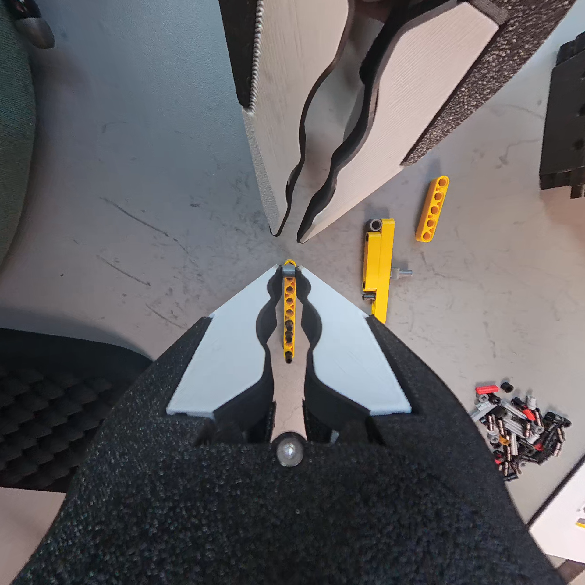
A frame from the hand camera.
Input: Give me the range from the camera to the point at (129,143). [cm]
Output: I'd say 14.6cm.
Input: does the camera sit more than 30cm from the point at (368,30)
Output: no
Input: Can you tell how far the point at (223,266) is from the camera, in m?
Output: Estimated at 0.167m.
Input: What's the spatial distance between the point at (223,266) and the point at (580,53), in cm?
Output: Roughly 22.5cm.
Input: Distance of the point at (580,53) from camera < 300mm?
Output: yes
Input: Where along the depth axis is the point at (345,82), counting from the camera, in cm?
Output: It's about 14.0cm away.
